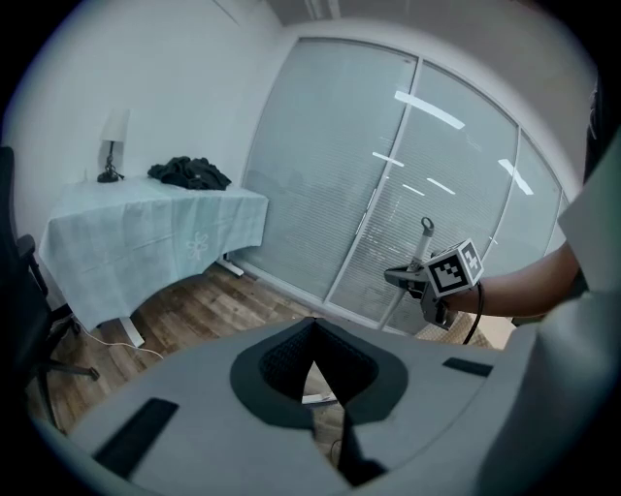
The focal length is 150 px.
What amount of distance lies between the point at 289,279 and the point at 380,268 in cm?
79.6

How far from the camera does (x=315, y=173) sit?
3.276 feet

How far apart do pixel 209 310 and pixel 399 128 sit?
1811mm

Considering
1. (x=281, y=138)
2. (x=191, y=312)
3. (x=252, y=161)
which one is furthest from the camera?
(x=252, y=161)

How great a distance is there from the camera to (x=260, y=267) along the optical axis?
1.37 meters

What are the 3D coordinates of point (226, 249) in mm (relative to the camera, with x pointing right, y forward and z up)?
(-593, 926, -25)

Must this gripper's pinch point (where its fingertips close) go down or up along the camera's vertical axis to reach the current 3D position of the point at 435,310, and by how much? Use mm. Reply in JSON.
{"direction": "down", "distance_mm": 68}

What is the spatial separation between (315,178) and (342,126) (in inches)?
16.86

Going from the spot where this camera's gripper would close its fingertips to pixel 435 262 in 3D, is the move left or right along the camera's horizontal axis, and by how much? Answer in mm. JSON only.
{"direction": "right", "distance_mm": 189}

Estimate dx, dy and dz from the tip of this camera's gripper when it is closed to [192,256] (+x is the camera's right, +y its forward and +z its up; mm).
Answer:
(-620, 515, 0)

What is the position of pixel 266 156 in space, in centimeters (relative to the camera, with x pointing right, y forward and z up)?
(-37.1, 104.3, 72.2)

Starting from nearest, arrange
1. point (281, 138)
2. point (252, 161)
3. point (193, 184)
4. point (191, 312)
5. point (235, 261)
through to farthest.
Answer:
point (193, 184)
point (191, 312)
point (281, 138)
point (252, 161)
point (235, 261)

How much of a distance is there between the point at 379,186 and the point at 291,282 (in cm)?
107.9

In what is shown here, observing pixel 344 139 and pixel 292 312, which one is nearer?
pixel 344 139

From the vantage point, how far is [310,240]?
1.16 meters

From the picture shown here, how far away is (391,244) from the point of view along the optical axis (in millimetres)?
1004

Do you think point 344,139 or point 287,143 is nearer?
point 344,139

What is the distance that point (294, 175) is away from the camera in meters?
1.04

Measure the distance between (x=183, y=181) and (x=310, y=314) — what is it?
4.179 ft

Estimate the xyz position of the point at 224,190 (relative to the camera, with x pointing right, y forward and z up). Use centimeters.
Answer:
(-56.2, 82.2, 35.6)

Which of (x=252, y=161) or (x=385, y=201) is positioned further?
(x=252, y=161)

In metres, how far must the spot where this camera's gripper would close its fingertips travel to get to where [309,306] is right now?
1.25

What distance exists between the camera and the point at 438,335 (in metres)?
0.62

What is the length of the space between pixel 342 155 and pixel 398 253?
0.82m

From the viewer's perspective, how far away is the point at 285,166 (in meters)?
1.03

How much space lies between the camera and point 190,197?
0.51 metres

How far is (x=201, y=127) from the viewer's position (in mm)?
736
